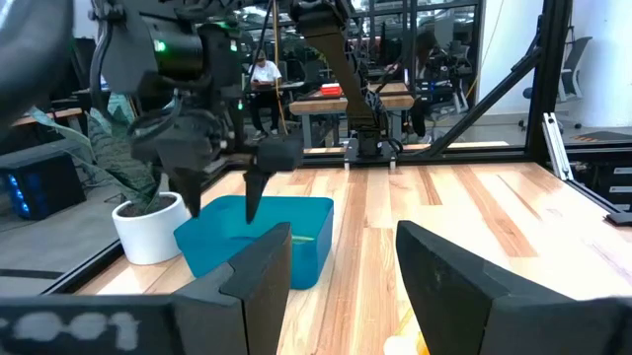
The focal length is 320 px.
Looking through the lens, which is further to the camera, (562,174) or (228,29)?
(562,174)

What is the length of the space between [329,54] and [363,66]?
9.3 cm

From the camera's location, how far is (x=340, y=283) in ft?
1.25

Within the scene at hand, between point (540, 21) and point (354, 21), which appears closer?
point (354, 21)

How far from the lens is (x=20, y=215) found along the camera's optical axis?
2.97 m

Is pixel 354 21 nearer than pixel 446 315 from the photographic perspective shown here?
No

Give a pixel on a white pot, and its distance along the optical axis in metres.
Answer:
[148,229], 0.436 metres

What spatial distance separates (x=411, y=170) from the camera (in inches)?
28.99

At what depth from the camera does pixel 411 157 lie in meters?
0.77

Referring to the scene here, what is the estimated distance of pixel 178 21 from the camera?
0.890 feet

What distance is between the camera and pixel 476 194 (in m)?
0.58

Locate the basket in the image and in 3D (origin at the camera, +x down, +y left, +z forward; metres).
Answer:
(307, 250), at (0.077, 0.012, 0.349)

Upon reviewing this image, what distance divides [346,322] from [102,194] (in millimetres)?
3909

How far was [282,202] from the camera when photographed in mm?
472

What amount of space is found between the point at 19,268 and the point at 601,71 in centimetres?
590.0

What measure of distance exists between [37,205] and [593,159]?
3938 mm

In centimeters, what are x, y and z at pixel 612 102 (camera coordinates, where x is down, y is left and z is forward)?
(-90.6, -338.7, 363.9)

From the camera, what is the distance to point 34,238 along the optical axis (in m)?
2.57

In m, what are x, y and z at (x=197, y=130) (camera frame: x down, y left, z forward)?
(-0.044, 0.106, 0.282)
